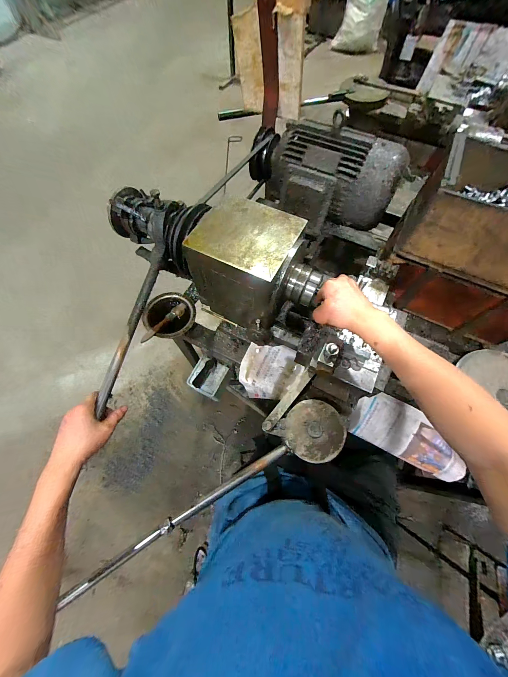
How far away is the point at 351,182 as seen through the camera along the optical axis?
22.63 inches

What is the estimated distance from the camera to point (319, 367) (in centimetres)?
42.3

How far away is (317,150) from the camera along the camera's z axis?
573mm

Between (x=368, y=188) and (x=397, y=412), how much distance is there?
1.705 feet

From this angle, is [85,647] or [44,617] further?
[44,617]

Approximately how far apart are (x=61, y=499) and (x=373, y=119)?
1514 millimetres

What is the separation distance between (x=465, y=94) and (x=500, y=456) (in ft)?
4.060

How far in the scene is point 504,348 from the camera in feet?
2.249

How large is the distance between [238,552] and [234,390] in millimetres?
775

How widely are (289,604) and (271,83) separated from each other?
42.53 inches

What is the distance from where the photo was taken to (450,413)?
280 mm

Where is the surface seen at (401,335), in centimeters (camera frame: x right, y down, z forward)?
(19.5, -0.3, 32.9)

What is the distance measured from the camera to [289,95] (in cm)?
72.0

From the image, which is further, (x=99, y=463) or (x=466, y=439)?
(x=99, y=463)

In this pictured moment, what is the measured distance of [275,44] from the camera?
2.041ft

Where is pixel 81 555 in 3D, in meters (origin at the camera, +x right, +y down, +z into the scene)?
(-0.749, 0.945, 1.080)

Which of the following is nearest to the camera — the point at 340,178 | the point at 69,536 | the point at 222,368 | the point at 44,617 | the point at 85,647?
the point at 85,647

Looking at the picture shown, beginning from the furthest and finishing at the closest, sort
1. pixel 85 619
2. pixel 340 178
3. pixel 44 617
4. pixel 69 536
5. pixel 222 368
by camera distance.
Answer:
pixel 69 536, pixel 85 619, pixel 222 368, pixel 340 178, pixel 44 617

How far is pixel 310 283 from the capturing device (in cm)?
45.0

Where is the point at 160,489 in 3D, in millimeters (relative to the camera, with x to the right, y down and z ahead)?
(-441, 712, 1167)

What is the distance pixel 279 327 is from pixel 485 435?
14.51 inches

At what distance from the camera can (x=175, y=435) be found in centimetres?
126.3
